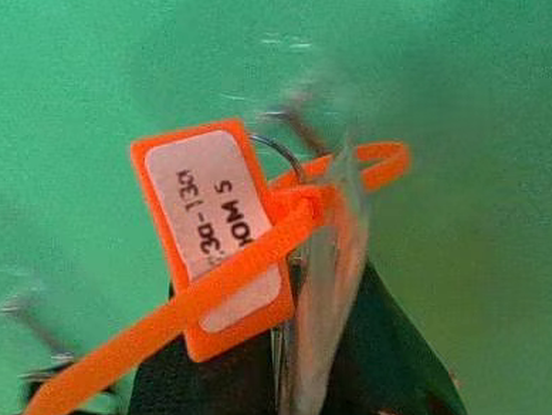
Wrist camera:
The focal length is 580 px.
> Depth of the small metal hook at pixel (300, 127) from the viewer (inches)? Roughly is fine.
5 inches
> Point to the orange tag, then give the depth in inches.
(207, 225), 3 inches
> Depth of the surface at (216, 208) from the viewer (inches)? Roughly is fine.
3 inches
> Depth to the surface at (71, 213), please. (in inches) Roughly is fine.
6 inches
